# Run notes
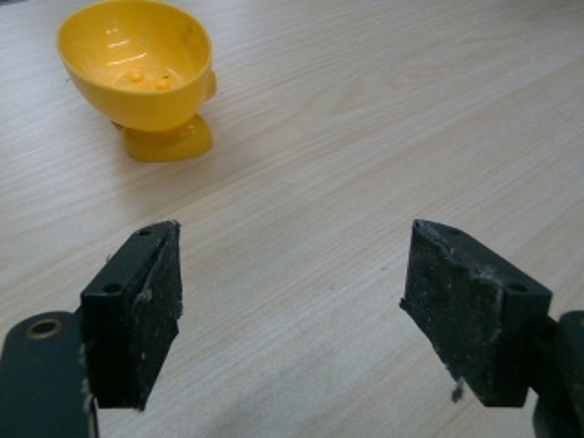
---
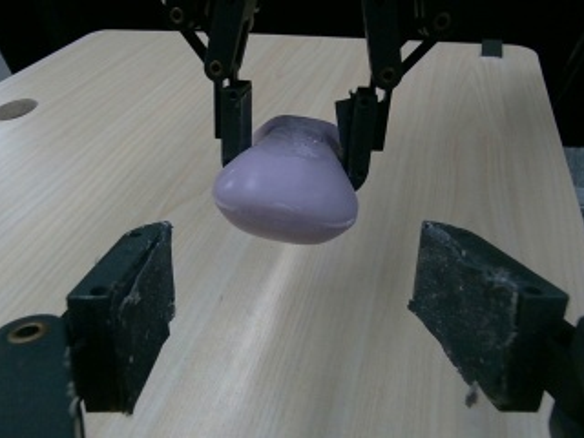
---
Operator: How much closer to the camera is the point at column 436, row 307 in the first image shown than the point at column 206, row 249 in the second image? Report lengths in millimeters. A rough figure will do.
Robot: 158
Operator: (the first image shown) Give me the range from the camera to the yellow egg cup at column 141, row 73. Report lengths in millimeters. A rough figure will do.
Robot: 230
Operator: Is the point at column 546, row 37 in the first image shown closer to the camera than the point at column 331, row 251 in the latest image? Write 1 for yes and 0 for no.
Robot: 0
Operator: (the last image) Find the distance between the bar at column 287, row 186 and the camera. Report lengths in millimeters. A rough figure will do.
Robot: 136
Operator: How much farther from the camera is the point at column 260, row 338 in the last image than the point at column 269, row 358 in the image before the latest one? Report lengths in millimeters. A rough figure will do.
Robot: 56
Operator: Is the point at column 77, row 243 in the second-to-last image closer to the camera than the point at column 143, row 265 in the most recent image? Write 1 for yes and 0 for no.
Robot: 0
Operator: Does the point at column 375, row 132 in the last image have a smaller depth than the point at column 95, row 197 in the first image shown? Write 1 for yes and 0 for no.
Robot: 1
